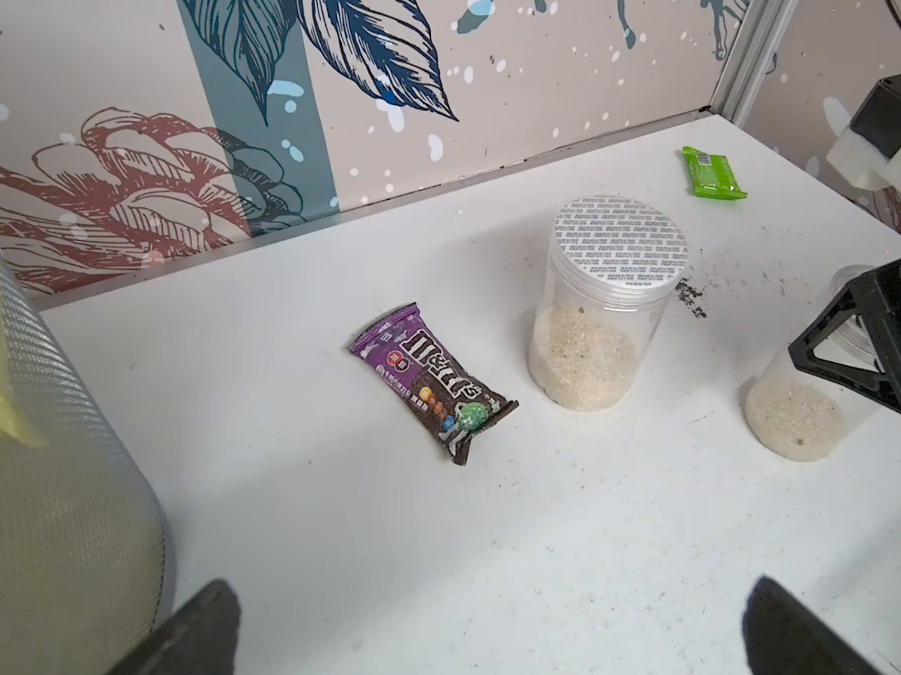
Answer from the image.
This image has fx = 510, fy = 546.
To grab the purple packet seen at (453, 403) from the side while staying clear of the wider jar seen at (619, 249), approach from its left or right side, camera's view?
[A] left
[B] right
A
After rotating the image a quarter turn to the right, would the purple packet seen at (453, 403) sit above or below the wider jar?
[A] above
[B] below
A
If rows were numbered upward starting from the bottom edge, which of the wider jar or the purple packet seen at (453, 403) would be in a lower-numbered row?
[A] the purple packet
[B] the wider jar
A
